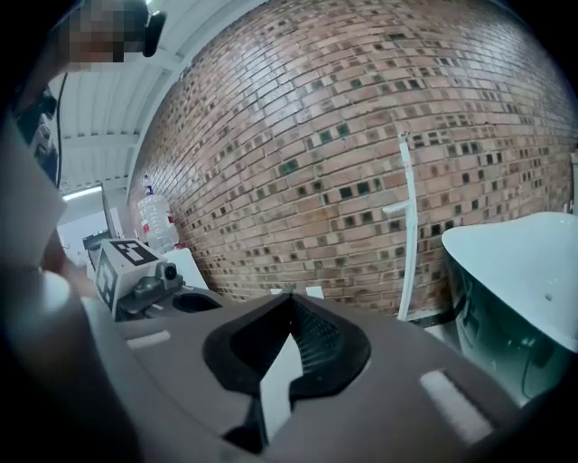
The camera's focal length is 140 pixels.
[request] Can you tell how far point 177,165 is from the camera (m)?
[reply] 0.853 meters.
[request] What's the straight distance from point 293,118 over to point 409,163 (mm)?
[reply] 474 millimeters.
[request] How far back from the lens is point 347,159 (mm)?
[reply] 474 millimeters.
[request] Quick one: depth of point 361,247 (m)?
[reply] 0.551 meters.
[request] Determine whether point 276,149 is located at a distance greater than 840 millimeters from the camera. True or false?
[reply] False.
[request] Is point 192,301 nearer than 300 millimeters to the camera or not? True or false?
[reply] True.
